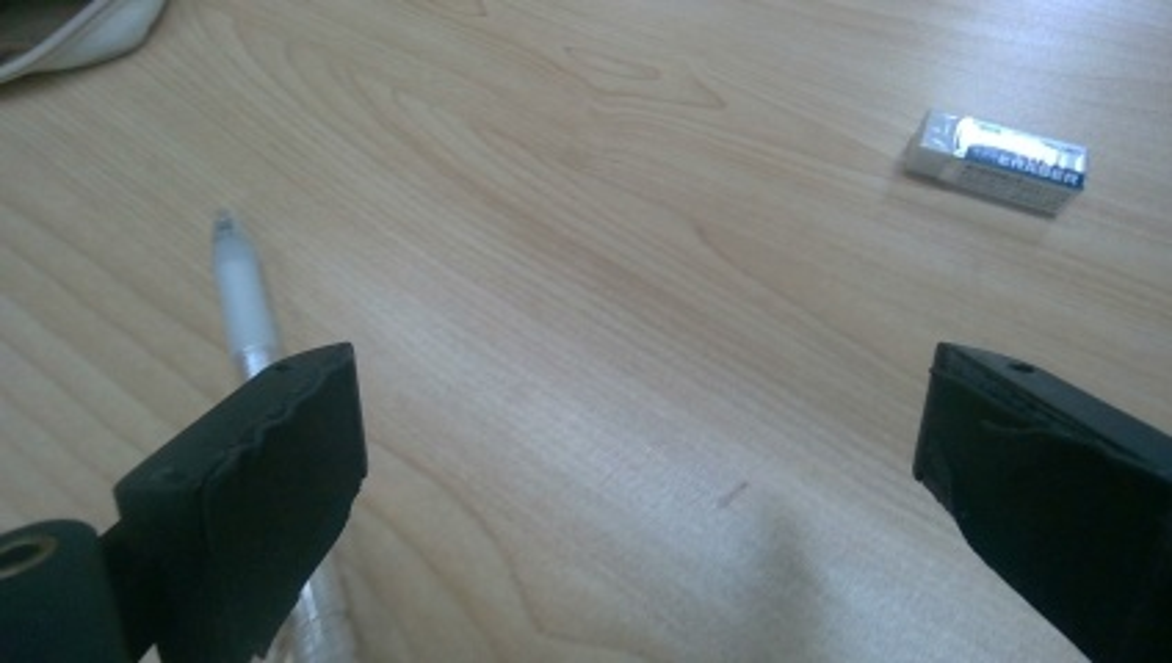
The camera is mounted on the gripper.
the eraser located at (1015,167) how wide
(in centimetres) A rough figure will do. 2
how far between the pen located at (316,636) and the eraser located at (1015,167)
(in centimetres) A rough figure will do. 21
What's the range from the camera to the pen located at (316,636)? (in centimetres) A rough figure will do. 12
